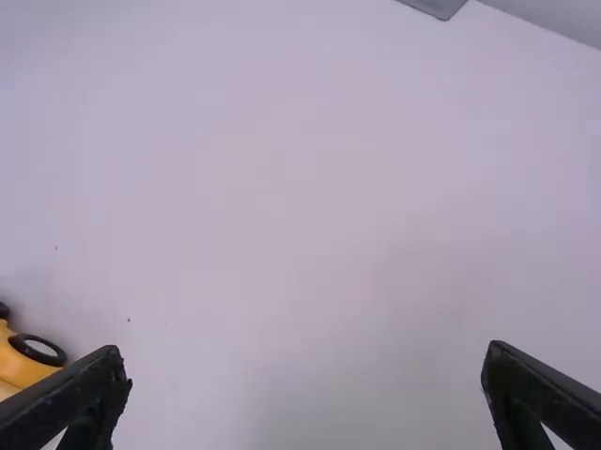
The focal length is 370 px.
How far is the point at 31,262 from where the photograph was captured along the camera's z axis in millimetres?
221

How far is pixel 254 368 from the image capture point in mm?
184

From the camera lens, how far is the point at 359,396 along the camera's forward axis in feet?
0.571

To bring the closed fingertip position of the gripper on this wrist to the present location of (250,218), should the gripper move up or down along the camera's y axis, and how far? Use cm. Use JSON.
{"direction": "up", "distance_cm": 4.1}

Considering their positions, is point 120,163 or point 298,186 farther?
point 120,163

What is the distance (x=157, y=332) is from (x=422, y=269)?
0.476ft

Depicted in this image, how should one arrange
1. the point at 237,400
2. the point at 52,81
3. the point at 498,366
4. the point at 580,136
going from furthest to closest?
the point at 52,81
the point at 580,136
the point at 237,400
the point at 498,366

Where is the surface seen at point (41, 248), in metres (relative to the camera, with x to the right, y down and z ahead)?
(-0.160, 0.012, 0.224)

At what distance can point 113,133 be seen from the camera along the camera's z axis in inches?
10.02

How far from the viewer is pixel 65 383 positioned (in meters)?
0.073

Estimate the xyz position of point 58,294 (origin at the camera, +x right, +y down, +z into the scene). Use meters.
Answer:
(-0.140, 0.038, 0.211)

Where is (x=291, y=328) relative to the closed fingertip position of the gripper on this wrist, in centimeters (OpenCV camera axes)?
(-0.6, 1.6, 9.5)

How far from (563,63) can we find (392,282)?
191mm

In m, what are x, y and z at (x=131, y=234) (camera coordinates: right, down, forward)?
(-0.102, 0.003, 0.221)

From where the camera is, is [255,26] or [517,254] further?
[255,26]

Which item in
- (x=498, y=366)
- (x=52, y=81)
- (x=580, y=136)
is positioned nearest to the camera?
(x=498, y=366)

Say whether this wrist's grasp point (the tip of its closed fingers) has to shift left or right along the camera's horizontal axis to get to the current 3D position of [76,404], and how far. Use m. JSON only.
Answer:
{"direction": "left", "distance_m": 0.047}

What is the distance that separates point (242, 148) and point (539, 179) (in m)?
0.178

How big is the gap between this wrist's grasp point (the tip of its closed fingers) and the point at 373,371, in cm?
9.6

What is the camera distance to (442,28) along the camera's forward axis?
0.863ft

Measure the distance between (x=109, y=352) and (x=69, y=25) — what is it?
33.3 centimetres

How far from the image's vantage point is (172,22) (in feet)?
0.968

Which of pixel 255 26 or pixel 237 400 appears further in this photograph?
pixel 255 26

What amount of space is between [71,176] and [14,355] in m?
0.121

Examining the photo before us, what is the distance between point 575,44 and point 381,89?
0.133 metres

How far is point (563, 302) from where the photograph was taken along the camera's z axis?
0.181m

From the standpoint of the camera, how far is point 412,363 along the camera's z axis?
178 mm
